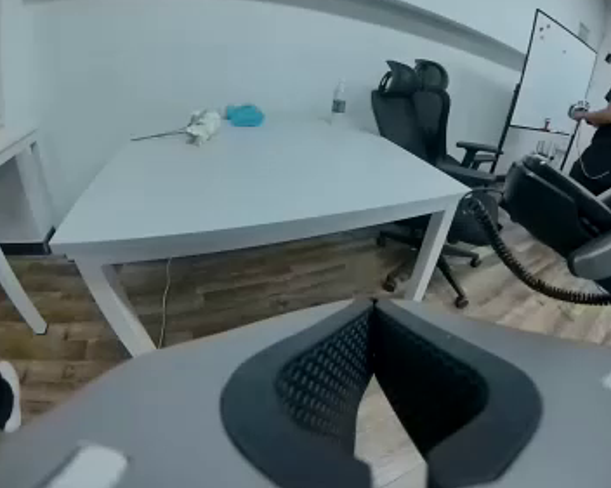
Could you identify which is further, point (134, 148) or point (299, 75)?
point (299, 75)

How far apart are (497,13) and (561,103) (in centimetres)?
100.0

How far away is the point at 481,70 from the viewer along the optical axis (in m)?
1.525

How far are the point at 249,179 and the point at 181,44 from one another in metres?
1.030

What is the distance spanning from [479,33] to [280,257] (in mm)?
2128

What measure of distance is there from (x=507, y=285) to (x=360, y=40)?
174.2 cm

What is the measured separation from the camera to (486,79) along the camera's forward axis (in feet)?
5.206

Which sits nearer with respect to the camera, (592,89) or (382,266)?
(382,266)

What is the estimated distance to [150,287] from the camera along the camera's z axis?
4.119 feet

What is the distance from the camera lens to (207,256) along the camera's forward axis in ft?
4.788

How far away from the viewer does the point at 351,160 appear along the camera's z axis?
0.783 m

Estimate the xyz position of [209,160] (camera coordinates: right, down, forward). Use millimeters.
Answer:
(-275, -220, 709)

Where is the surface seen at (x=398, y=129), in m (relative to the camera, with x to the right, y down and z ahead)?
(0.436, -0.545, 1.116)

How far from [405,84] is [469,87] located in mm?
1134

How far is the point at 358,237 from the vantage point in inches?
66.02

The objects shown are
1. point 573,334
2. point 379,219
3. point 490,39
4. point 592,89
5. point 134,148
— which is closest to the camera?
point 379,219

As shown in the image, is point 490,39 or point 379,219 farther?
point 490,39

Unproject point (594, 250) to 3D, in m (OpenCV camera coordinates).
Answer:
(0.206, 0.020, 0.124)

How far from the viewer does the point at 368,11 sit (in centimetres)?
112.2

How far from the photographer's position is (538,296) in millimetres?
1188

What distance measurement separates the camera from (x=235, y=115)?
1.032 metres

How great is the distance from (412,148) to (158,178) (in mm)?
1167

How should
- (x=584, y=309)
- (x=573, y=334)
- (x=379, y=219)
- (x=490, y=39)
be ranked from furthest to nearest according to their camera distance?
(x=490, y=39)
(x=584, y=309)
(x=573, y=334)
(x=379, y=219)
